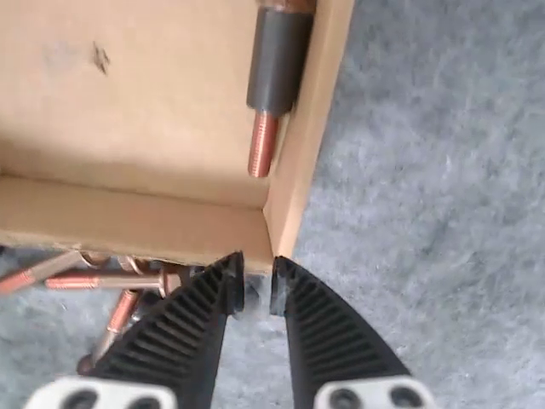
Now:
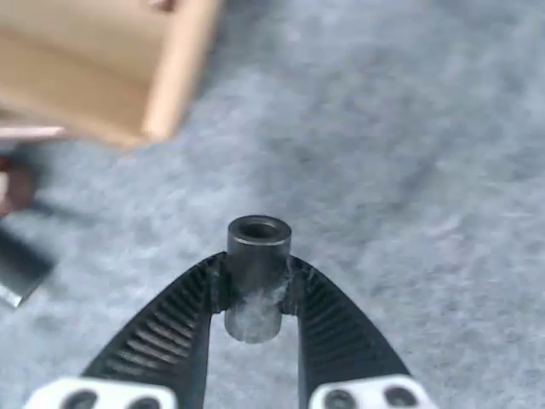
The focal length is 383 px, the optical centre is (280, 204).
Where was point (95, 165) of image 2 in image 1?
hidden
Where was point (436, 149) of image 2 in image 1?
[446, 214]
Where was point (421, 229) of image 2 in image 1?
[444, 263]
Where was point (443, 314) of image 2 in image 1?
[469, 311]
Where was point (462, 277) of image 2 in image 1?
[479, 287]
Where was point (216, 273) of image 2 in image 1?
on the gripper
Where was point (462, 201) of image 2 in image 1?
[471, 242]
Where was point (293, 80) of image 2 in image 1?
[342, 190]
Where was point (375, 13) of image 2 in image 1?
[391, 145]
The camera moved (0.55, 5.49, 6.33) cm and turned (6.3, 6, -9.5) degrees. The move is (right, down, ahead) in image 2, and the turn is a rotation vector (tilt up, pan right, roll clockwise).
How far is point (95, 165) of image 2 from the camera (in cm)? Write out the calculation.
Match in image 1: hidden, so can't triangulate
Depth ≈ 13.0 cm
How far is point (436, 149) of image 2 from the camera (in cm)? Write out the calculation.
Match in image 1: (446, 214)
Lens distortion: small
With the camera's turn undone = (446, 214) rotated by (-6.3, -6, 9.5) degrees = (395, 279)
Disparity in y = 279 - 149 = 130 px
Pixels from centre = 279 - 204 = 75 px
Depth = (focal length * move down - pixels from centre * move ahead) / disparity = (383 * 5.49 - 75 * 6.33) / 130 = (2102.67 - 474.75) / 130 = 1627.92 / 130 = 12.5 cm
